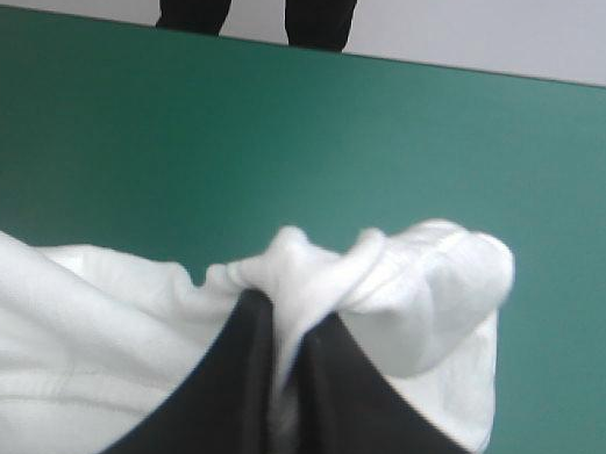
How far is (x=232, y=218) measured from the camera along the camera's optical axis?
0.380 metres

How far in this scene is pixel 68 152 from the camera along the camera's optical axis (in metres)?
0.413

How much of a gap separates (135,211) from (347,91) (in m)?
0.182

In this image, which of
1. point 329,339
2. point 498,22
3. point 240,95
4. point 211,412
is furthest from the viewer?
point 498,22

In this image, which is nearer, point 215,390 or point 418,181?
point 215,390

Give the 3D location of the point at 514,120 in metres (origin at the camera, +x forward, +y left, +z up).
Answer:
(0.417, -0.151, 0.077)

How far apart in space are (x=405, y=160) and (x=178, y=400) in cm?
34.2

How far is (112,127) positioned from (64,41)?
115mm

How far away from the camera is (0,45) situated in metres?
0.472

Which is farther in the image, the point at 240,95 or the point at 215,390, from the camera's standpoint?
the point at 240,95

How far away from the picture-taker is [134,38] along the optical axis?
0.473 metres

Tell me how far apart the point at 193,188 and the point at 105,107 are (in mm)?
110

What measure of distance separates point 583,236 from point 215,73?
0.939 feet

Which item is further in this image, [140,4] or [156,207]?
[140,4]

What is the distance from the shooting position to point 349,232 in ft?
1.243

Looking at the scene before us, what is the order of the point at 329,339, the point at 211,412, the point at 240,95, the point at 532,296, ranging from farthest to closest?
the point at 240,95
the point at 532,296
the point at 329,339
the point at 211,412

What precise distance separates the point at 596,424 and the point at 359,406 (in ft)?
0.954

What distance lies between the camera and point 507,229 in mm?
376

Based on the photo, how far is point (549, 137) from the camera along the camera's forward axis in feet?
1.341

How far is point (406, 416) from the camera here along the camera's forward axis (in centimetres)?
7.8

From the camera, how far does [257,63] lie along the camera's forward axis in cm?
45.4

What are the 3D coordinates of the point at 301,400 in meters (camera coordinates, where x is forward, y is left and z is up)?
(0.094, 0.000, -0.027)

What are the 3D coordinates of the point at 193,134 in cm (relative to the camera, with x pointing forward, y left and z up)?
(41.7, 8.1, 6.9)
